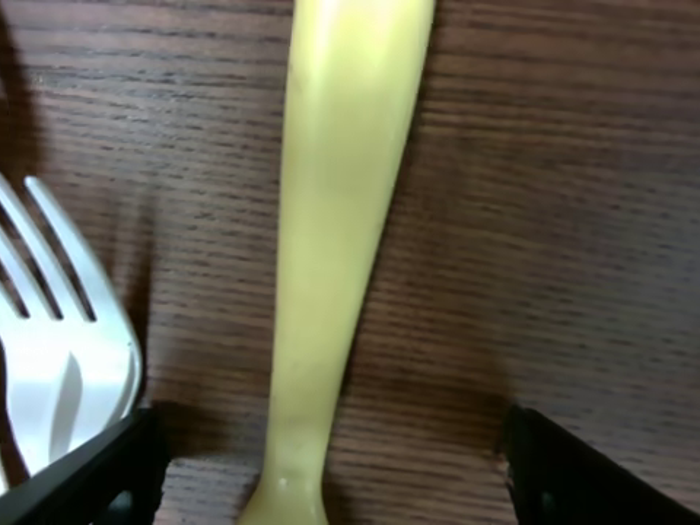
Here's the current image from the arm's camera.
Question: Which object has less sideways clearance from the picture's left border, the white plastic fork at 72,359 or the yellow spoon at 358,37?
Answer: The white plastic fork

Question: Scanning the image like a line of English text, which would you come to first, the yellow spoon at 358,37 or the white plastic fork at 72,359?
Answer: The white plastic fork

